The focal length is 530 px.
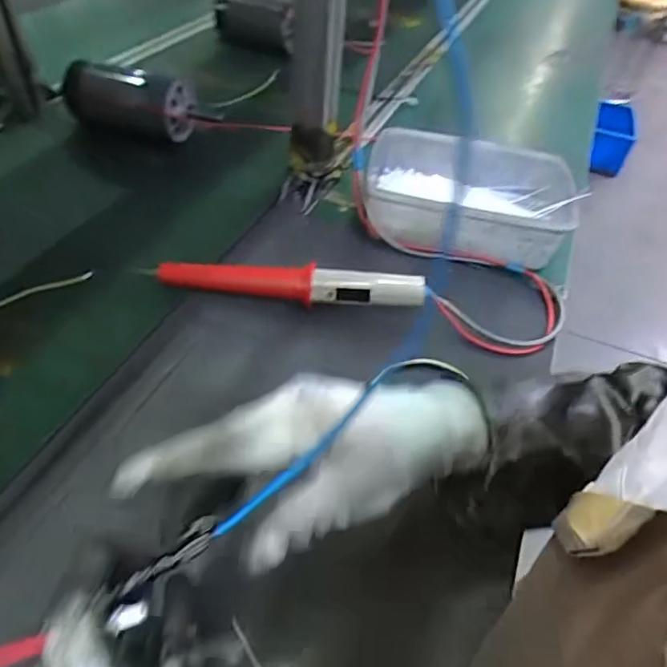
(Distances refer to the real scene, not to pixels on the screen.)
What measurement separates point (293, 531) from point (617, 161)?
2496mm

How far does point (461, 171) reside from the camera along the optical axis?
0.659m

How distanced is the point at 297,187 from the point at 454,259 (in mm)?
202

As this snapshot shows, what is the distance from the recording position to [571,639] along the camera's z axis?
182mm

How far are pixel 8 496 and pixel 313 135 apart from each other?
0.451 m

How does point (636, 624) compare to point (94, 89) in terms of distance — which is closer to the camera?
point (636, 624)

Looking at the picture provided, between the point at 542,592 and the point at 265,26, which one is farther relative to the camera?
the point at 265,26

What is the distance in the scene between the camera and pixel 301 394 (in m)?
0.262

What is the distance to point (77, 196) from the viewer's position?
2.120 feet

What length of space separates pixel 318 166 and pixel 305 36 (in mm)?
503

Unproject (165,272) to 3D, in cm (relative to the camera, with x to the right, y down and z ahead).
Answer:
(-16.0, -5.8, 50.6)

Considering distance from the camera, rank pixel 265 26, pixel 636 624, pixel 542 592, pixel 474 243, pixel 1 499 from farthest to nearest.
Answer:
pixel 265 26 > pixel 474 243 > pixel 1 499 > pixel 542 592 > pixel 636 624

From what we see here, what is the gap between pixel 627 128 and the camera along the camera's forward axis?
2244 mm

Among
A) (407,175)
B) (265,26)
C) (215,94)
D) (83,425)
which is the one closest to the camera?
(83,425)

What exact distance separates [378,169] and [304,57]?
0.502 metres

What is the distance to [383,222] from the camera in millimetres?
573

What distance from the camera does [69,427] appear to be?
16.17 inches

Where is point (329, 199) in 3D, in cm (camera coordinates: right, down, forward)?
(-0.5, -16.6, 65.6)

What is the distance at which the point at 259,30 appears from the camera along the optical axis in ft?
3.294

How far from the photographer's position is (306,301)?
1.653ft

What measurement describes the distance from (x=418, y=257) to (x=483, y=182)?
0.164 meters

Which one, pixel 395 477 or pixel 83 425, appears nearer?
pixel 395 477

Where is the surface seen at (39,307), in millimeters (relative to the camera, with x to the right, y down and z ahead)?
(-273, -24, 495)
